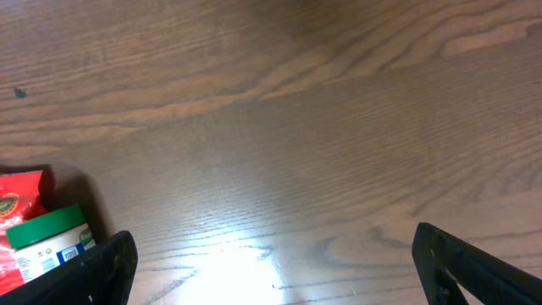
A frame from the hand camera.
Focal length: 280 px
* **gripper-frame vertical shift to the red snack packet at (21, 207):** Down 11 cm
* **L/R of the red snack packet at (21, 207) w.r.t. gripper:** Left
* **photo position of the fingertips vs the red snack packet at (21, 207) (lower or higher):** Lower
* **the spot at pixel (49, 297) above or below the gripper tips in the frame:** Below
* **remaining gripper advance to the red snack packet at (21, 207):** 18 cm
